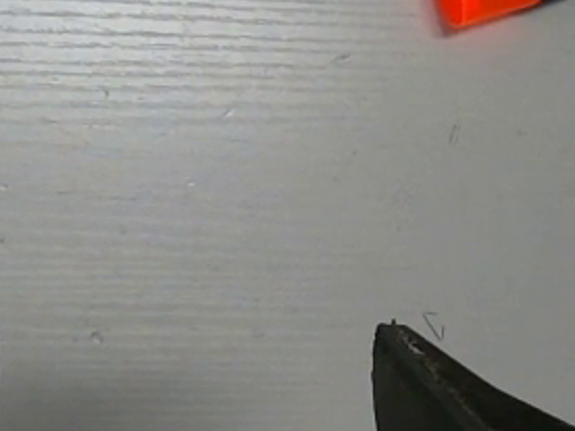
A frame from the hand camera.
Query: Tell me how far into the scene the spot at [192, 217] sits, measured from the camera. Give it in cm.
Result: 26.9 cm
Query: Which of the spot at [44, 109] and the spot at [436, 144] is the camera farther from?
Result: the spot at [436, 144]
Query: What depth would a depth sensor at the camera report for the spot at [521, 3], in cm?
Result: 29.0 cm
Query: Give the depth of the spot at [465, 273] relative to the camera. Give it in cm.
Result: 30.0 cm
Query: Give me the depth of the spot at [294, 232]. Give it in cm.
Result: 28.0 cm
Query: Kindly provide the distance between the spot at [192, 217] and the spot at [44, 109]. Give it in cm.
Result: 5.9 cm
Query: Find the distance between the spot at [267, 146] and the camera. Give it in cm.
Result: 27.6 cm
